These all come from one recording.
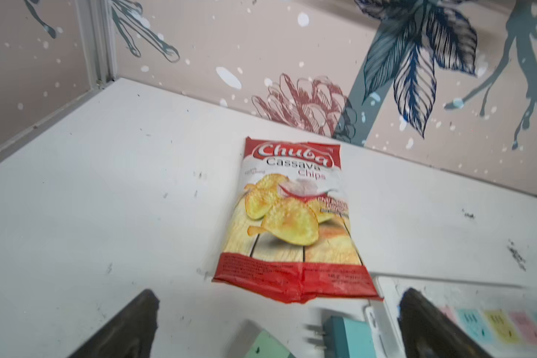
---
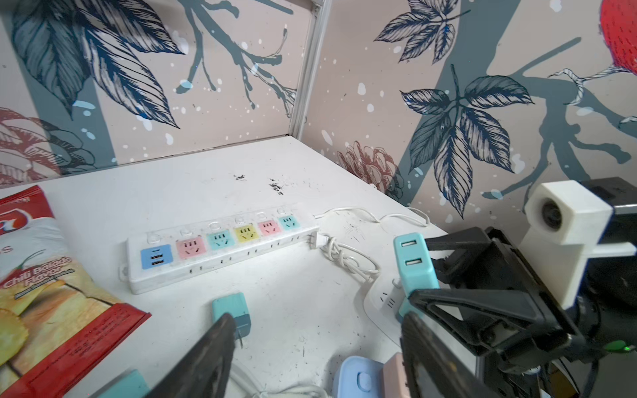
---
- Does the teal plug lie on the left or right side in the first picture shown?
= right
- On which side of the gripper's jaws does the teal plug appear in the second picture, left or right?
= right
